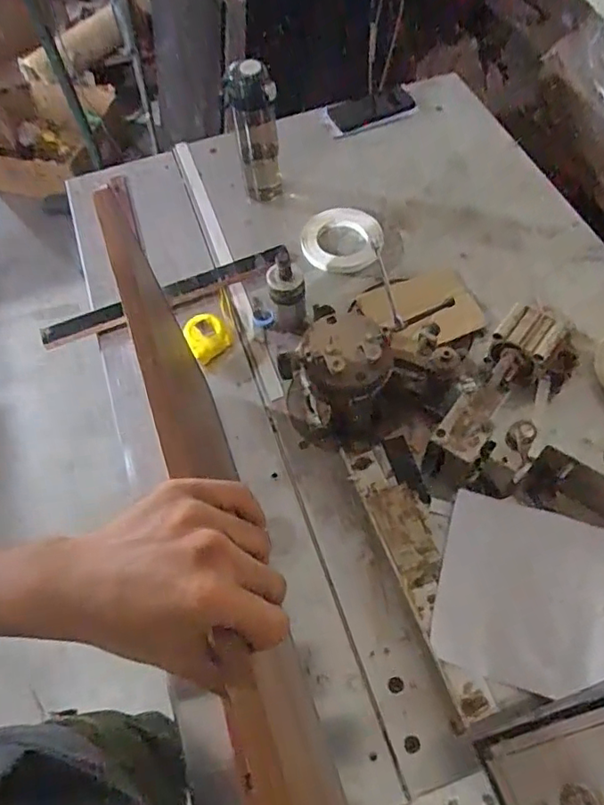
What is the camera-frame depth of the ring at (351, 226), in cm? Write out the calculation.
Edges: (300, 241), (384, 241)
Actual size across the line of sight ≈ 14.8 cm
Apparent size = 384 - 300 = 84 px
Focal length ≈ 570 px
Distance from the camera = focal length × actual size / apparent size = 570 × 14.8 / 84 = 100.4 cm
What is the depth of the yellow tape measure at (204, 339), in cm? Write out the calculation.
Edges: (192, 317), (221, 355)
Actual size across the line of sight ≈ 7.4 cm
Apparent size = √((221 - 192)² + (355 - 317)²) = 48 px
Distance from the camera = focal length × actual size / apparent size = 570 × 7.4 / 48 = 87.9 cm
